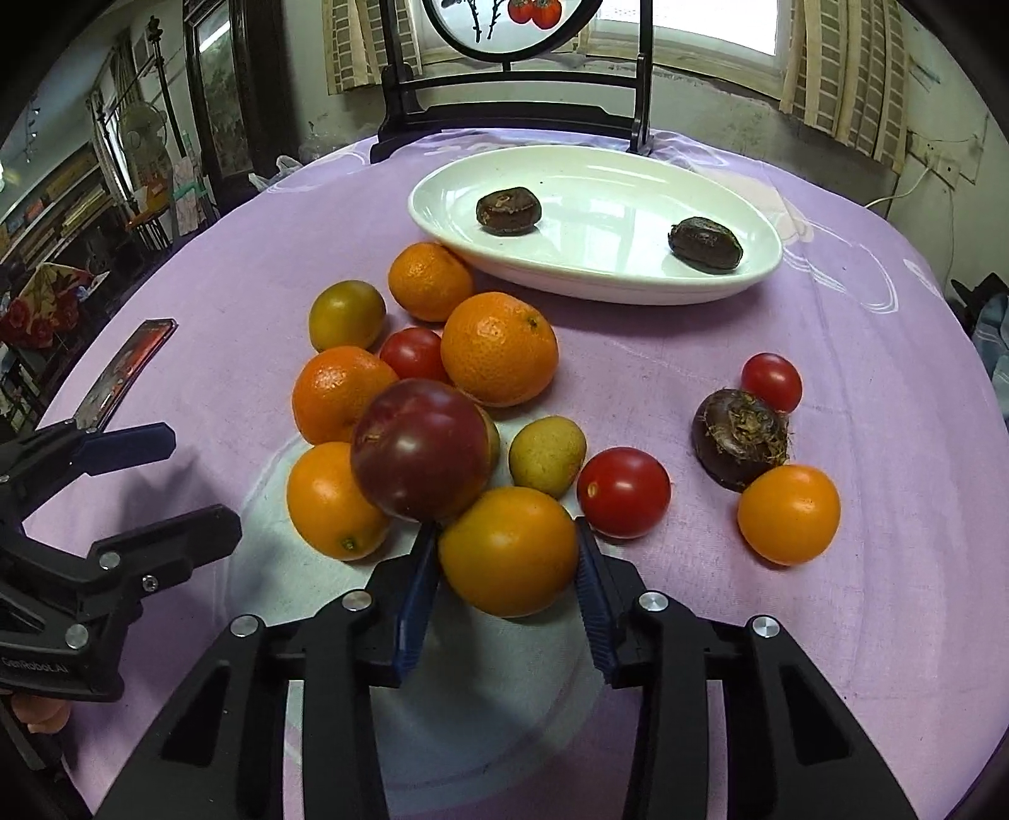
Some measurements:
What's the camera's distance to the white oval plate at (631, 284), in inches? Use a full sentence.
The distance from the camera to the white oval plate at (631, 284) comes out to 6 inches.
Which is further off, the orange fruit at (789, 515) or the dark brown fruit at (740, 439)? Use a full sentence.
Of the orange fruit at (789, 515) and the dark brown fruit at (740, 439), the one with the larger depth is the dark brown fruit.
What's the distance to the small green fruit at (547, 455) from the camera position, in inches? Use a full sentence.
The camera depth at the small green fruit at (547, 455) is 5 inches.
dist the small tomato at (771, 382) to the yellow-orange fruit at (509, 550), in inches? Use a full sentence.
The segment joining the small tomato at (771, 382) and the yellow-orange fruit at (509, 550) has a length of 5 inches.
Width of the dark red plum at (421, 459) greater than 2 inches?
No
